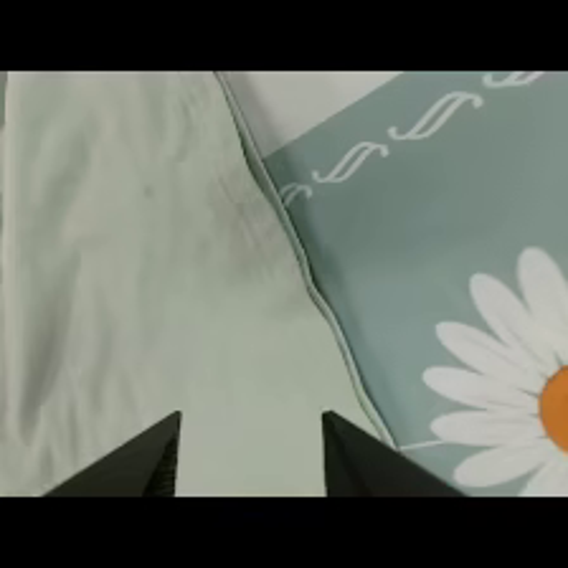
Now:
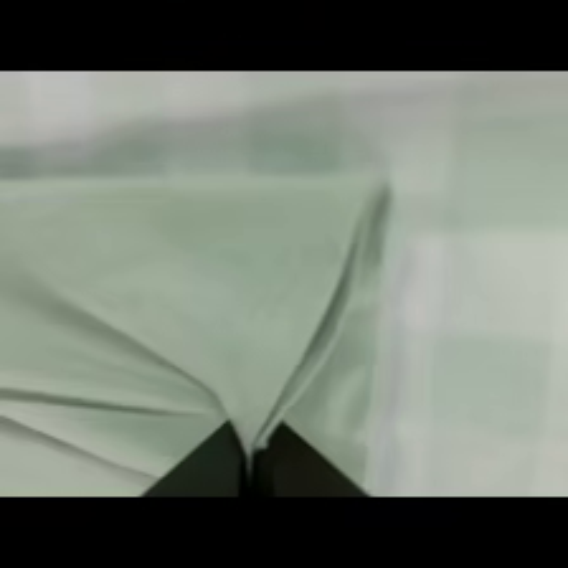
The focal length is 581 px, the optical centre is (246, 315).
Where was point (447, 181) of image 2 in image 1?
out of view
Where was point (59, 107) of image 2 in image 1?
out of view
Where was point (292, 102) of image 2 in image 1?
out of view
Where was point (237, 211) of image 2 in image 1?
out of view
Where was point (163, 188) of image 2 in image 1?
out of view
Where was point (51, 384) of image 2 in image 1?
out of view
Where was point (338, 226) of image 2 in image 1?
out of view
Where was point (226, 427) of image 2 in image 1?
on the gripper
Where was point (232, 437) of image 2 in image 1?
on the gripper
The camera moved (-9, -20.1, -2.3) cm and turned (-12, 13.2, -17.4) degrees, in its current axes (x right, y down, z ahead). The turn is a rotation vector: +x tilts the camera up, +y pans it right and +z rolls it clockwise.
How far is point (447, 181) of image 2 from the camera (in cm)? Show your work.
Match in image 1: out of view, so can't triangulate
Depth by eye: about 21.5 cm
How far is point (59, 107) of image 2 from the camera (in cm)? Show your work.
Match in image 1: out of view, so can't triangulate
Depth by eye: about 28.6 cm
